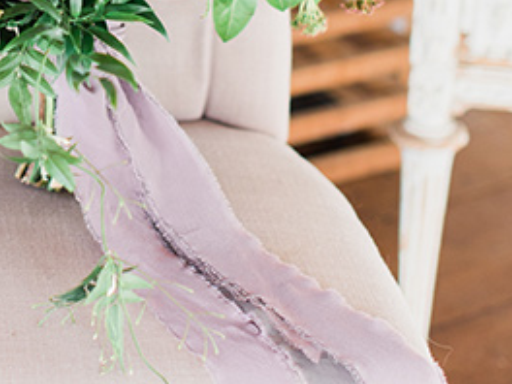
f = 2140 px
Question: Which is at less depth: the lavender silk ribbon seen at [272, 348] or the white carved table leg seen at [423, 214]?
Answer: lavender silk ribbon

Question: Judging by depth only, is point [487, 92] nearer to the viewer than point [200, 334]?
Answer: no

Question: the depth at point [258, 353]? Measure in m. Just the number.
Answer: 1.52

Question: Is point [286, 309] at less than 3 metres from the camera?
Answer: yes

